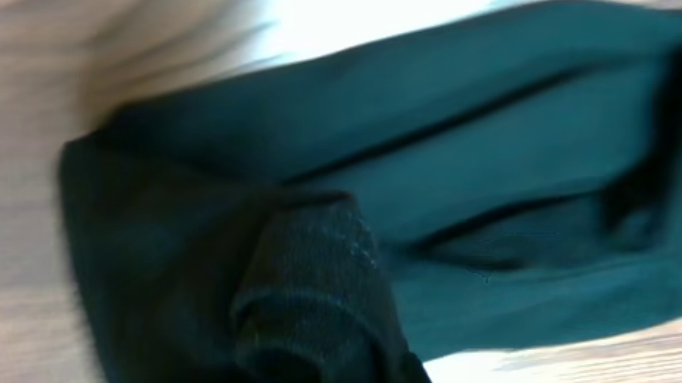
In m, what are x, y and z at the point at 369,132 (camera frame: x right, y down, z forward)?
(0.012, -0.024, 0.196)

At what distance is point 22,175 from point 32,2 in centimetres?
6.4

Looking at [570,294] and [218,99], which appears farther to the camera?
[570,294]

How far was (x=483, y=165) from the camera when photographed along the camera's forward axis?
0.666ft

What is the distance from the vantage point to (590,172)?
214 millimetres

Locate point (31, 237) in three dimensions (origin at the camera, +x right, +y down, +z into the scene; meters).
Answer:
(-0.124, 0.019, 0.196)

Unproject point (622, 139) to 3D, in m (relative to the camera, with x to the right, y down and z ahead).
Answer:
(0.132, -0.024, 0.211)

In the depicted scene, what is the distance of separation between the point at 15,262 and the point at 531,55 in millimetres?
229

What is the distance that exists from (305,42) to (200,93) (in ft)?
0.148

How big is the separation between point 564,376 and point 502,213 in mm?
125

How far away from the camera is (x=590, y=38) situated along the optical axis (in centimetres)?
19.5

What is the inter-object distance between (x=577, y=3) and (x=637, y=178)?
0.296ft

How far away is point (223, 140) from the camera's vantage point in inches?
7.33

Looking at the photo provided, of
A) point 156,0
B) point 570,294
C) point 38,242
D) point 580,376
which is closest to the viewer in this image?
point 156,0

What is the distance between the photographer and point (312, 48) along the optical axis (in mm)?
187

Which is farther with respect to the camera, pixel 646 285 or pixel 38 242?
pixel 646 285

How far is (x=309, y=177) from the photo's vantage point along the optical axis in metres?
0.194

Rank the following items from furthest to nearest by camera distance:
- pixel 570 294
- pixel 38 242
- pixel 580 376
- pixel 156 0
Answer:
pixel 580 376 > pixel 570 294 > pixel 38 242 > pixel 156 0

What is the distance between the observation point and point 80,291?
0.656ft

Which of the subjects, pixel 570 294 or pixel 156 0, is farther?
pixel 570 294

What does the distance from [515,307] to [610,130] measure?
96 millimetres

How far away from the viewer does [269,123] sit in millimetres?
188

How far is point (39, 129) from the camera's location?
0.183 metres
